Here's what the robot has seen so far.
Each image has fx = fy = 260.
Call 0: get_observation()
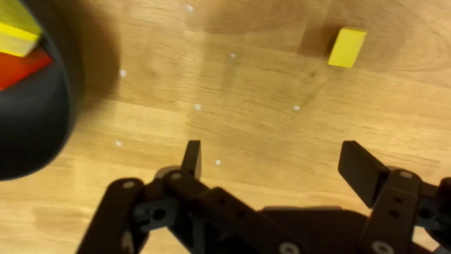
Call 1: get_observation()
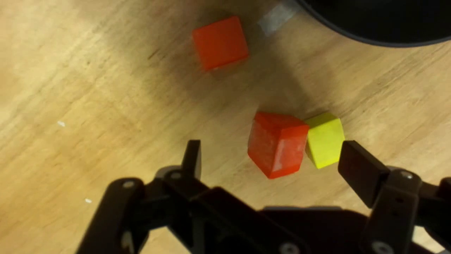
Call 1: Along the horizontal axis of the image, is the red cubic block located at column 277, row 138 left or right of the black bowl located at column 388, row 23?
left
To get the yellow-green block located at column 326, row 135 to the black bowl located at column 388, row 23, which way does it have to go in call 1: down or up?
up
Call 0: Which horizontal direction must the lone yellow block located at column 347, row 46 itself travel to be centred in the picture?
left
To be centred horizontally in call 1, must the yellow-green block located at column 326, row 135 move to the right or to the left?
left
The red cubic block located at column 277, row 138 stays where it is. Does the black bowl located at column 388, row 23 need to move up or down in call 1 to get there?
down
